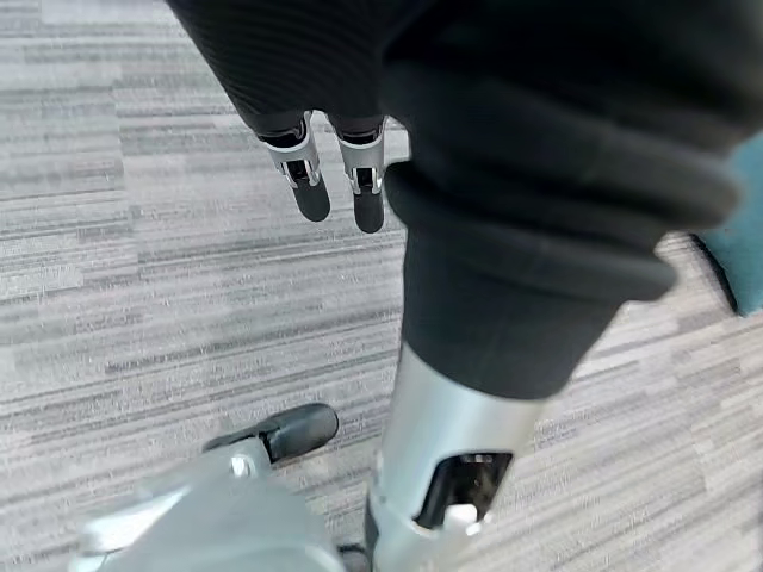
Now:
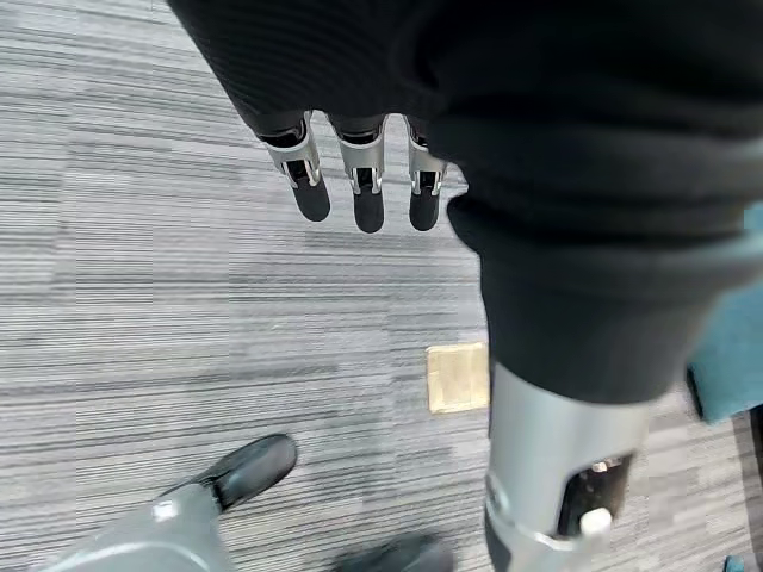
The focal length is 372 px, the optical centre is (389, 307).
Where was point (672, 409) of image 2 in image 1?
[708, 306]
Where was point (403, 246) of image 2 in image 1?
hidden
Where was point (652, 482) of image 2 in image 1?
[699, 375]
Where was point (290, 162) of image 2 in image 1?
on the gripper
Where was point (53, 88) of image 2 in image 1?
[92, 80]
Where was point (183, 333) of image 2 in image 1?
[262, 294]
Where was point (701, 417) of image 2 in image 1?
[736, 311]
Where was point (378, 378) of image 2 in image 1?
hidden
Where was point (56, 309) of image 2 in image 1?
[148, 287]
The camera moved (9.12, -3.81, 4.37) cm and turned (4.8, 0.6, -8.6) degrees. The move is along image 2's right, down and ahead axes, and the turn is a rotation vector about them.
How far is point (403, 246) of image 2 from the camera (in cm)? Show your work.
Same point in image 1: hidden, so can't triangulate
Depth ≈ 65.3 cm
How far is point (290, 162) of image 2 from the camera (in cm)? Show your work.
Same point in image 1: it moves with the camera, so can't triangulate
Depth ≈ 14.8 cm
